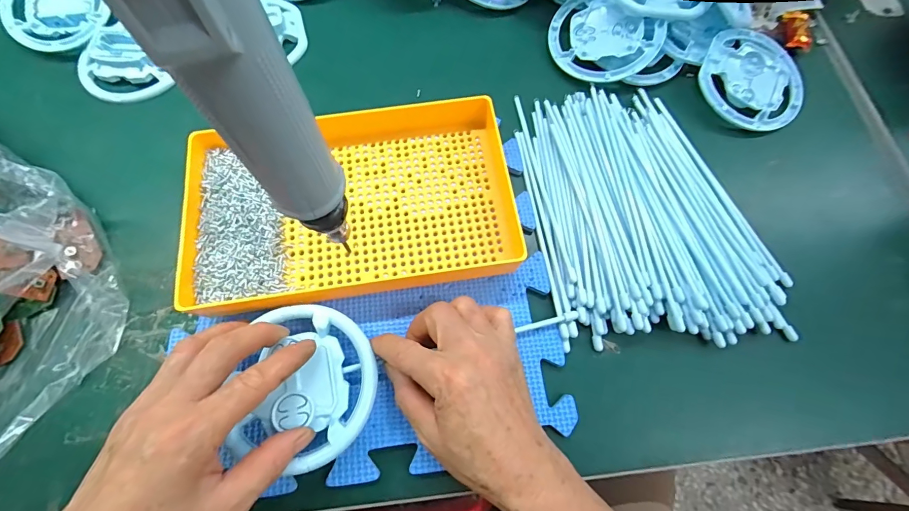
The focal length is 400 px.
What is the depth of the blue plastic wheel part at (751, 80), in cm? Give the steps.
Edges: (697, 80), (802, 80)
Real size ~ 10.0 cm
Apparent size = 802 - 697 = 105 px
Depth = focal length * real size / apparent size = 400 * 10.0 / 105 = 38.1 cm
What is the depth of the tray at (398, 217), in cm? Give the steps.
Edges: (180, 230), (513, 188)
Real size ~ 26.9 cm
Apparent size = sqrt((513 - 180)**2 + (230 - 188)**2) = 336 px
Depth = focal length * real size / apparent size = 400 * 26.9 / 336 = 32.0 cm
